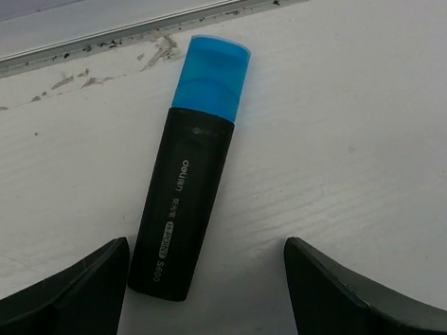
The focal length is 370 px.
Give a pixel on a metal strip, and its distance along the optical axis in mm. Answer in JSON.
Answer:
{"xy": [183, 14], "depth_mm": 179}

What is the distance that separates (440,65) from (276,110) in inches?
3.07

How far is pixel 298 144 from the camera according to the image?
0.162 m

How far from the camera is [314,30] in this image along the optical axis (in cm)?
17.4

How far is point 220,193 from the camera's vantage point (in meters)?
0.156

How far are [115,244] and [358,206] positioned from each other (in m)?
0.100

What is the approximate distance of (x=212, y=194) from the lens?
0.145 m

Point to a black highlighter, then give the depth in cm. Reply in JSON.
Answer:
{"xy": [183, 202], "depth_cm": 14.1}

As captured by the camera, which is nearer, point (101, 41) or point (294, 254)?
point (294, 254)

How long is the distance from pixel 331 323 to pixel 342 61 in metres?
0.119

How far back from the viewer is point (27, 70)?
0.560ft

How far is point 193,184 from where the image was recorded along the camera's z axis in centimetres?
14.2

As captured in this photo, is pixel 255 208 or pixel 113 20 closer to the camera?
pixel 255 208

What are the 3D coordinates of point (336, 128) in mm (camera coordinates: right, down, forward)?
(49, -17, 164)

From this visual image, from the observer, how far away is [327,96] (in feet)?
0.549

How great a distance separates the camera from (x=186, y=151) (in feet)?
0.468

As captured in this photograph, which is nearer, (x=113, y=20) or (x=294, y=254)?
(x=294, y=254)

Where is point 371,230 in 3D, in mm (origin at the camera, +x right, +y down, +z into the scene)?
(62, 26, 156)

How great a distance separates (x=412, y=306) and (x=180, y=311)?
0.090 metres
